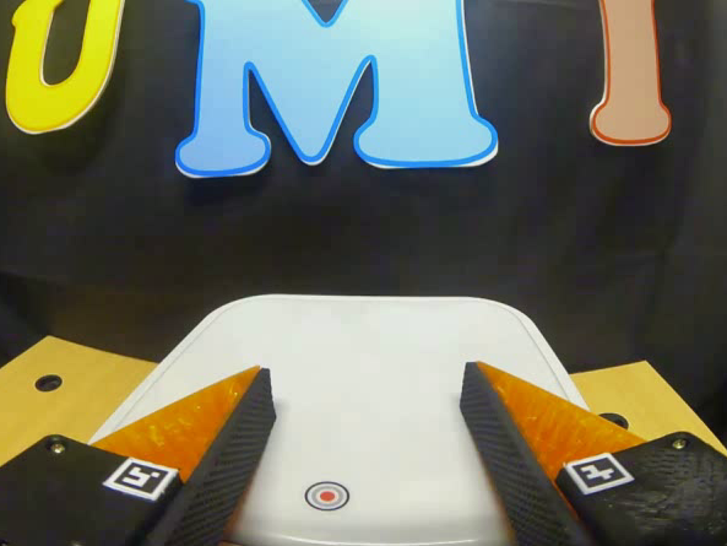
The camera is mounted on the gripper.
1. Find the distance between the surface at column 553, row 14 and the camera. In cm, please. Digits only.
31.8
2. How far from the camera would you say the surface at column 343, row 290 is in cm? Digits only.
48.6
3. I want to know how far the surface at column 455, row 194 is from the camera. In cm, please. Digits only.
41.7
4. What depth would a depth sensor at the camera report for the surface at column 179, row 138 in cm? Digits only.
41.3
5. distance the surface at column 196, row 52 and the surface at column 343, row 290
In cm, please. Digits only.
36.7
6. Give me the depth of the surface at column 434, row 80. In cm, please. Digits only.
34.6
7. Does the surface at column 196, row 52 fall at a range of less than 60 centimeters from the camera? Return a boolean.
true
